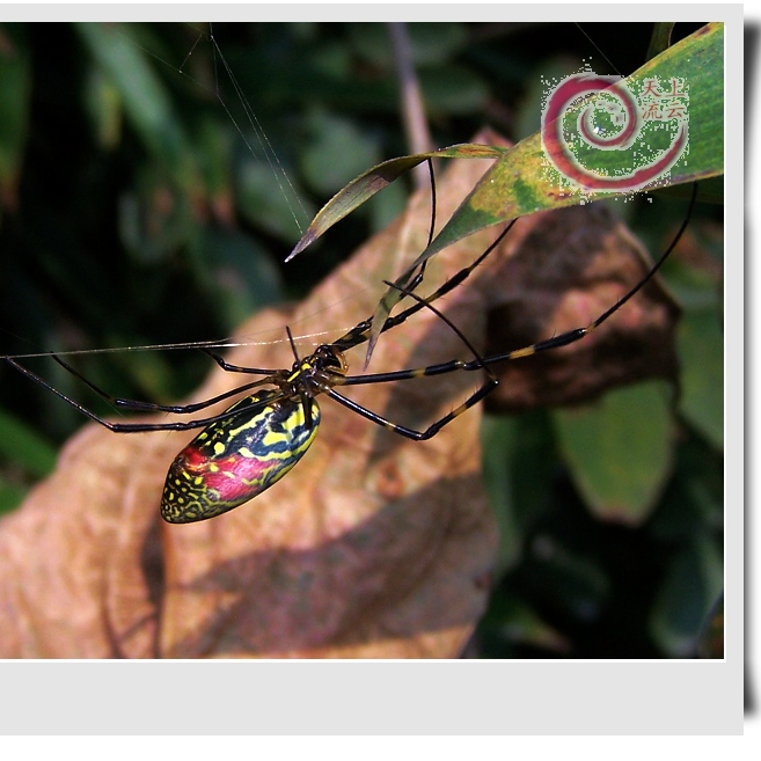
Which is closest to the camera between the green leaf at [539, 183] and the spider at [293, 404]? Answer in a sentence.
From the camera's viewpoint, the closer of the green leaf at [539, 183] and the spider at [293, 404] is the green leaf.
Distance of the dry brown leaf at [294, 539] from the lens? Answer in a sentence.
In this image, the depth of the dry brown leaf at [294, 539] is roughly 145 millimetres.
